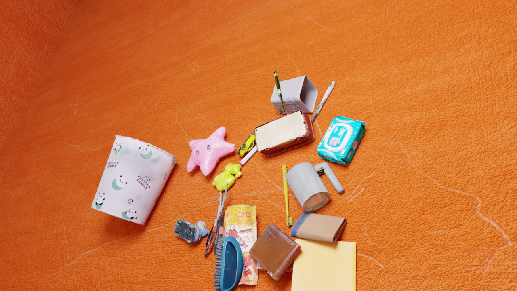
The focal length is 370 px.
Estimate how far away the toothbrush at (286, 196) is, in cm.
102.7
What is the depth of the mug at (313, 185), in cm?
96.6
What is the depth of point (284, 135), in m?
1.052
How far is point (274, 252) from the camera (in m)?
0.897
